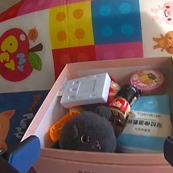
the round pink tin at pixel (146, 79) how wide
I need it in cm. 5.7
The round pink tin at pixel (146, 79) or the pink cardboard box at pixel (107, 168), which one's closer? pink cardboard box
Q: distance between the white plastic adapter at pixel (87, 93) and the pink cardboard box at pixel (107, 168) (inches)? 5.0
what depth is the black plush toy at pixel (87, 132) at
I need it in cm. 23.3
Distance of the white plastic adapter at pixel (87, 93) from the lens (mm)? 317
